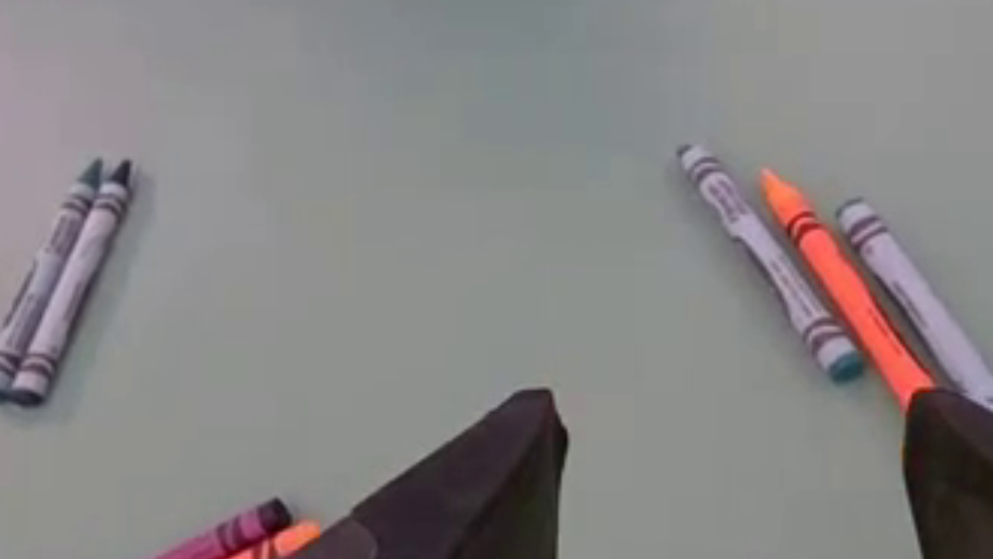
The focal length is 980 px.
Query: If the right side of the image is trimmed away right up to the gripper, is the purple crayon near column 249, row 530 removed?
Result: no
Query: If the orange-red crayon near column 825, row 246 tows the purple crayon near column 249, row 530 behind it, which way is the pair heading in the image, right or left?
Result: right
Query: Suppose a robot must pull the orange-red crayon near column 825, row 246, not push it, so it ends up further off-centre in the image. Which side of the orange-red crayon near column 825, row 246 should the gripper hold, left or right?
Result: right
